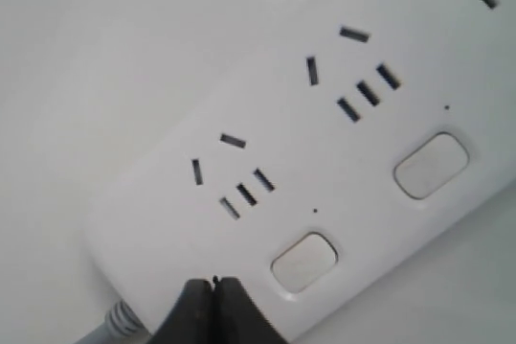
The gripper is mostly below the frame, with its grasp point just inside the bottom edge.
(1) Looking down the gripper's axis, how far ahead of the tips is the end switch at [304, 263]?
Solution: ~0.013 m
